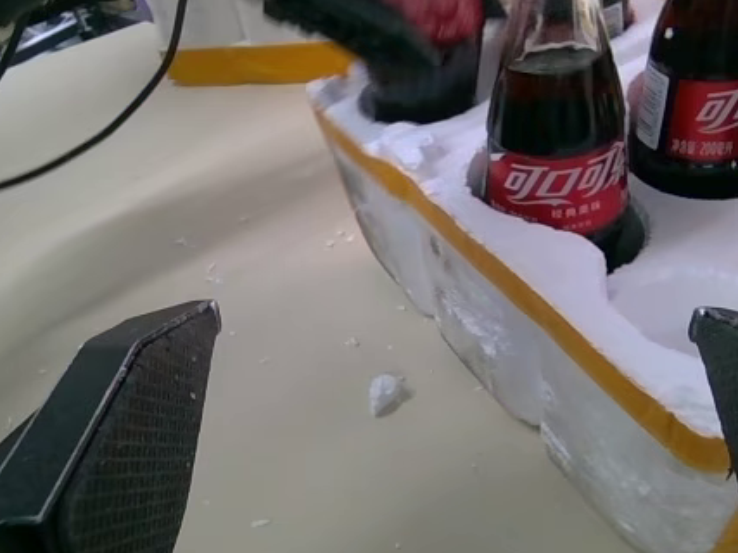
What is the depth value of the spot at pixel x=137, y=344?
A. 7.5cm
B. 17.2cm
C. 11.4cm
A
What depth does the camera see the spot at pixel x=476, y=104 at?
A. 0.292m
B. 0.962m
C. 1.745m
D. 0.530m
A
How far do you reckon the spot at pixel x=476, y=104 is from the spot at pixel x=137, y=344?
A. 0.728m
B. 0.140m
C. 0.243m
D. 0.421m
C
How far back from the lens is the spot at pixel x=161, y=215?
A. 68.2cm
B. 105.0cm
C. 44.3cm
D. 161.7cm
C
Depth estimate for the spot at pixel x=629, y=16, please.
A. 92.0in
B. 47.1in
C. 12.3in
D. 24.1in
C
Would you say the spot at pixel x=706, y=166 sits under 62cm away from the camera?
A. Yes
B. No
A
